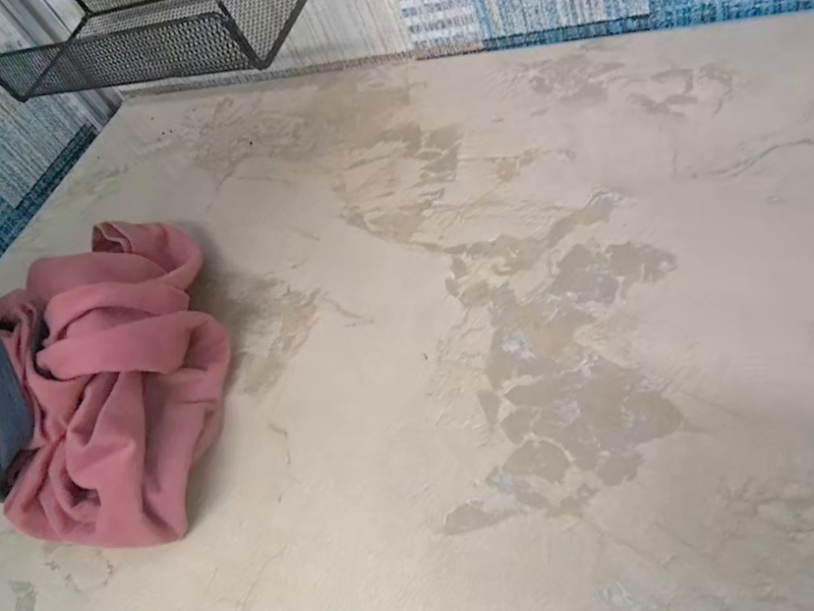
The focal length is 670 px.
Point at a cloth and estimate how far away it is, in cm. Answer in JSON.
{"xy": [86, 432], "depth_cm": 34.6}
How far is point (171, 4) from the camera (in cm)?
62.6
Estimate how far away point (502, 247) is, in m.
0.390
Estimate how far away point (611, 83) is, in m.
0.431
